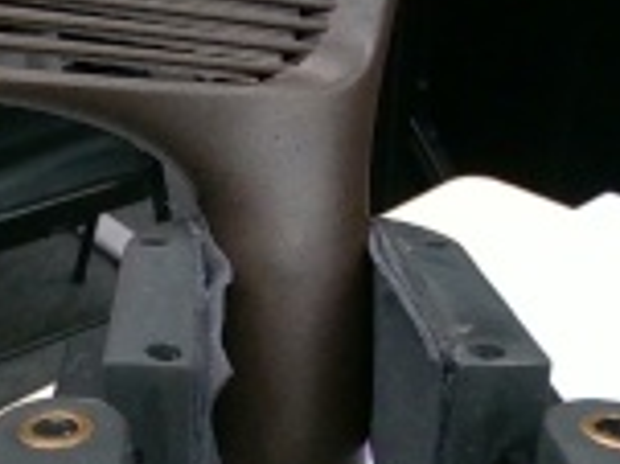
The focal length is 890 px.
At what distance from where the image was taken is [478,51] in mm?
1544

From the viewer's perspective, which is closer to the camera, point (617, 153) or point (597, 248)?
point (597, 248)

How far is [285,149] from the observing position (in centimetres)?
10.1

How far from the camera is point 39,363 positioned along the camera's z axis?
1393mm

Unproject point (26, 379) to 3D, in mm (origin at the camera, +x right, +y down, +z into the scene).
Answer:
(-448, 233, 1360)

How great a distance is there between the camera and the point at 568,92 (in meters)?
1.41

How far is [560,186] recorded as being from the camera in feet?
4.82

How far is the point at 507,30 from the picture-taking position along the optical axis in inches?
58.30

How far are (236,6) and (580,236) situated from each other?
463mm

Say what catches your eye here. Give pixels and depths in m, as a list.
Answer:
- comb [281,215]: 0.101 m

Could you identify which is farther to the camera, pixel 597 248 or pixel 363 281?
pixel 597 248

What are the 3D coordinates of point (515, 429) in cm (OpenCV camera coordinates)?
(1.8, 1.8, 8.0)

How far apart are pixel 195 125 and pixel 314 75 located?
0.01 metres

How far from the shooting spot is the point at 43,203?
3.357 ft

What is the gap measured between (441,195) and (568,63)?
86.4 centimetres

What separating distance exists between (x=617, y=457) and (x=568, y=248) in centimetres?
46.7

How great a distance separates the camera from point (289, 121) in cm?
10.1

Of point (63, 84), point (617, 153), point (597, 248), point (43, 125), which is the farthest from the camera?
point (617, 153)
